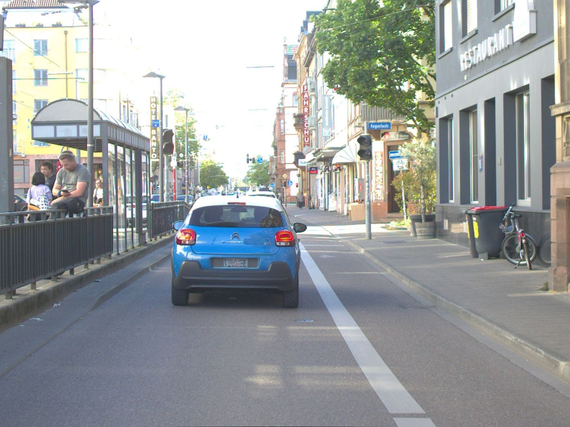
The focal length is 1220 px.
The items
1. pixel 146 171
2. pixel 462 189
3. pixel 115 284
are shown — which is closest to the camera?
pixel 115 284

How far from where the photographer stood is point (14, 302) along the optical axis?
1290 centimetres

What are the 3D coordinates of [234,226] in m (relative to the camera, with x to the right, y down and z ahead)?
(-0.64, 0.16, 15.39)

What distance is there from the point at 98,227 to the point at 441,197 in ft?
70.1

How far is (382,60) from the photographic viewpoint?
43.6 meters

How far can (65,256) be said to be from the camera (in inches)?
647

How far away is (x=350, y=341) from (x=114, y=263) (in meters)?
8.31

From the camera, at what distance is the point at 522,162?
25.2 meters

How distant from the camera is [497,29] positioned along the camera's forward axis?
27.1m

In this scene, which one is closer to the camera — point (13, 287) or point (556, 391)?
point (556, 391)

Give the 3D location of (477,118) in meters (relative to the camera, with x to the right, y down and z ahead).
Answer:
(4.79, -2.35, 30.45)

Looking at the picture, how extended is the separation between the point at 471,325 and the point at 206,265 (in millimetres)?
3348

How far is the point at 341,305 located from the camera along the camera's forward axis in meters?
16.3

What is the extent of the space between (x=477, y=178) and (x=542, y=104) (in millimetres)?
8244

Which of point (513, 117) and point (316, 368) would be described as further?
point (513, 117)

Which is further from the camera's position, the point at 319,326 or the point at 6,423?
the point at 319,326

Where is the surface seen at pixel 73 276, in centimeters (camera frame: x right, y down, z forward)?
(-286, 85, 1644)

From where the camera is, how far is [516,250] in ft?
73.0

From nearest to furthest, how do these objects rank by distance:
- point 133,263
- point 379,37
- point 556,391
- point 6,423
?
point 6,423 → point 556,391 → point 133,263 → point 379,37

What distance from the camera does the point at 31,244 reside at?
560 inches

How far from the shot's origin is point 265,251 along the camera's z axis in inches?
605

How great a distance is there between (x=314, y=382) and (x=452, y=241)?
19.6 m

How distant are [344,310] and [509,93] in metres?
11.2
